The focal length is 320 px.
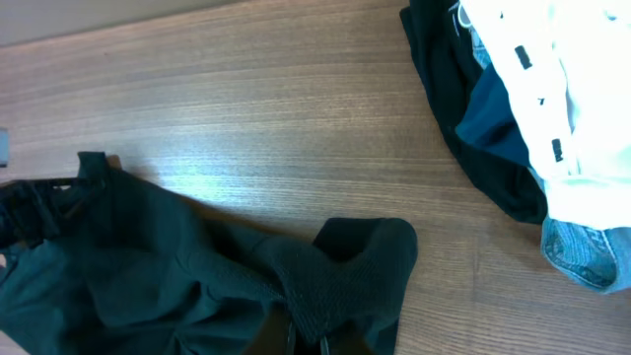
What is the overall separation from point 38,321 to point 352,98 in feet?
1.58

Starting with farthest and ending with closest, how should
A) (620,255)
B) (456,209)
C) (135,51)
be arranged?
(135,51) → (456,209) → (620,255)

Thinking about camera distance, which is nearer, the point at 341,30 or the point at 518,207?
the point at 518,207

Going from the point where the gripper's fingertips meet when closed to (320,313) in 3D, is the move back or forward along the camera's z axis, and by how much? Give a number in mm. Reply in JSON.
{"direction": "back", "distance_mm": 25}

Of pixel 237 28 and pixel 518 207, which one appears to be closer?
pixel 518 207

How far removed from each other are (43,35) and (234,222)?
472mm

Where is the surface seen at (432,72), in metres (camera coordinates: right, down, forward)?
(0.114, -0.099, 0.303)

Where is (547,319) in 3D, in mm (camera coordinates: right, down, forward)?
(191, 116, 257)

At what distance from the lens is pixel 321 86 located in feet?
1.17

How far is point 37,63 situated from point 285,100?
1.482 ft

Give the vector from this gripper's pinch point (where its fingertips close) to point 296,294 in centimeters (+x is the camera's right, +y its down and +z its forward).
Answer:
(-0.4, -0.6, -1.5)

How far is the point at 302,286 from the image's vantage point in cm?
8.5

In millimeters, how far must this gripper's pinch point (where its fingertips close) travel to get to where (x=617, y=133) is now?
179

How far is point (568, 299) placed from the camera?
10.06 inches

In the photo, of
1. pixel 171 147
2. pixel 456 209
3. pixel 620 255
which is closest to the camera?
pixel 620 255

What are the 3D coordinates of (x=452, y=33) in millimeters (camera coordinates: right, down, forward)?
(128, -132, 291)

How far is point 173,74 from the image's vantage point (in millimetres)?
425

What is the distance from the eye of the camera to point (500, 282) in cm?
27.2

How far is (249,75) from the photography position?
1.271 feet

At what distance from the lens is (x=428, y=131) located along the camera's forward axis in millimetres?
313

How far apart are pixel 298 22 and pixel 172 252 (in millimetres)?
308

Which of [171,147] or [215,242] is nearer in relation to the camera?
[215,242]

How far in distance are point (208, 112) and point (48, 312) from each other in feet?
1.07

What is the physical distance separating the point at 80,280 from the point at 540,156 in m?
0.49

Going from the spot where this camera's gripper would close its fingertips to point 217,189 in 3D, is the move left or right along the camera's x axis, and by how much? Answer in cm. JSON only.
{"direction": "left", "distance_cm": 11.0}

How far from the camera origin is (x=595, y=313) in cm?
24.9

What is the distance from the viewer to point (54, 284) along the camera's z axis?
408 millimetres
